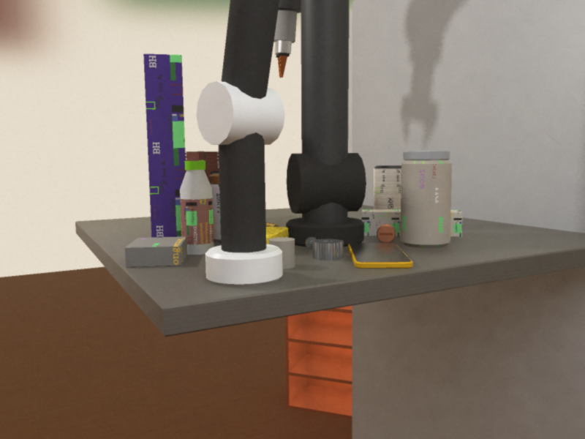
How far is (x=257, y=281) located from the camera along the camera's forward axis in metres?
0.579

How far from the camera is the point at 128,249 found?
689 mm

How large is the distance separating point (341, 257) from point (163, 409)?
1.742 m

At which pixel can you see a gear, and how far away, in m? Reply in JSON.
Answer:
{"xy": [327, 249], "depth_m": 0.719}

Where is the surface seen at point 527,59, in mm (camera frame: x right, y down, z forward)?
(451, -307, 1019)

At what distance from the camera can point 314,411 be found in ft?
7.040

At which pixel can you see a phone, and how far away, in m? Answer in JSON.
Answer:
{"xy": [379, 256], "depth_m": 0.702}

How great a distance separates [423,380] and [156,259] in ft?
2.970

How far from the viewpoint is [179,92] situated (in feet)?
2.601

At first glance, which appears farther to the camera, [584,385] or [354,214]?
[354,214]

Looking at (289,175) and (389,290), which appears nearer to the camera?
(389,290)

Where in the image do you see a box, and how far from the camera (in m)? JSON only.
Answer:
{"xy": [164, 141], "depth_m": 0.796}

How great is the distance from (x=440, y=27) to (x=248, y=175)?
839 mm

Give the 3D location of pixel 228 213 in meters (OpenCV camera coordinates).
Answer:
(-0.071, -0.007, 0.590)

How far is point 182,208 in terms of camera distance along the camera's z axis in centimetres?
77.8

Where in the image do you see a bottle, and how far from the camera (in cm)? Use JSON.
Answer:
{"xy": [197, 208], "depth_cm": 77.0}

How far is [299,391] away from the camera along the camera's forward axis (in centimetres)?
229.2

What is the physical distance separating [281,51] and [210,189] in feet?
1.447

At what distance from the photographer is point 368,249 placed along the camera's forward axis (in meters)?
0.753

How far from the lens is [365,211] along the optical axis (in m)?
0.930

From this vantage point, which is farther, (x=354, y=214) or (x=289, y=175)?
(x=354, y=214)
